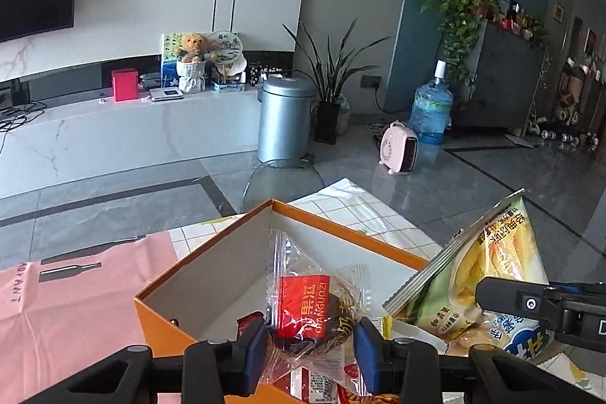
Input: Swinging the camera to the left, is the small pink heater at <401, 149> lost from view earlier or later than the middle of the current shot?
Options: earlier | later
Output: earlier
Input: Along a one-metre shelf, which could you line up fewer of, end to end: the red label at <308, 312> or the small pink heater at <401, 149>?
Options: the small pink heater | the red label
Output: the small pink heater
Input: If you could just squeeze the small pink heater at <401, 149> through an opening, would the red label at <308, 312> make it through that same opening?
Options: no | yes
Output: yes
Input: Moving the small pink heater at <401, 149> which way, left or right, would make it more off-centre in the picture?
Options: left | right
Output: right
